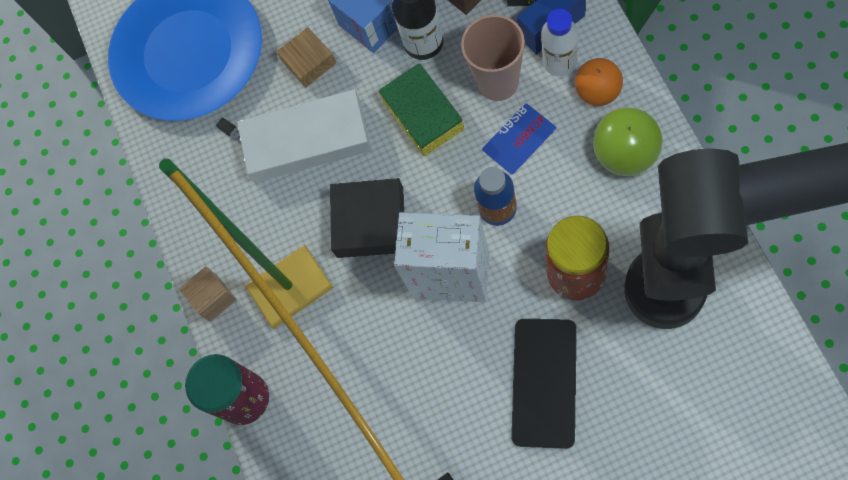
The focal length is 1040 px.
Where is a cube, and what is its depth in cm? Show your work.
Pixel: (207, 294)
Opposite edges: (193, 277), (222, 311)
Span in pixels = √((222 − 193)² + (311 − 277)²) = 45 px
True span ≈ 5.6 cm
Distance = focal length × true span ÷ span in pixels = 1040 × 5.6 ÷ 45 = 129.4 cm
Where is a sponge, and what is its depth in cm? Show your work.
Pixel: (422, 109)
Opposite edges: (398, 77), (445, 141)
Span in pixels = √((445 − 398)² + (141 − 77)²) = 79 px
True span ≈ 10.6 cm
Distance = focal length × true span ÷ span in pixels = 1040 × 10.6 ÷ 79 = 139.5 cm
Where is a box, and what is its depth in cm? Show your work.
Pixel: (365, 217)
Opposite edges: (366, 181), (368, 255)
Span in pixels = √((368 − 366)² + (255 − 181)²) = 74 px
True span ≈ 9.3 cm
Distance = focal length × true span ÷ span in pixels = 1040 × 9.3 ÷ 74 = 130.7 cm
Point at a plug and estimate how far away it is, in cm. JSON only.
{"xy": [228, 128], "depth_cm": 138.8}
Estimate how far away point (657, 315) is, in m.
1.214
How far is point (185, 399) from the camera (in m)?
2.264
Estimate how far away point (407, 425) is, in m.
1.250
